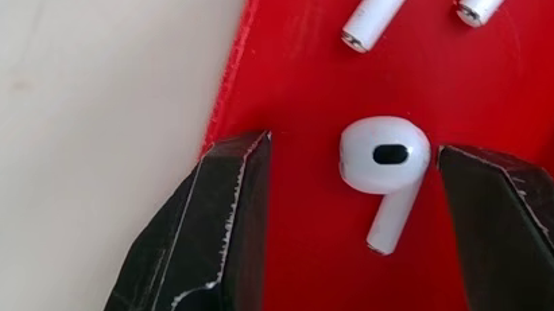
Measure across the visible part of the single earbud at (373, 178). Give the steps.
Real span: about 1.7 cm
Endpoints: (338, 166), (416, 194)
Span in pixels = sqrt((416 - 338)^2 + (194 - 166)^2) = 83 px
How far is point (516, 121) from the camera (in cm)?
11.0
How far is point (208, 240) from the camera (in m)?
0.065
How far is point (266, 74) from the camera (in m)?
0.102
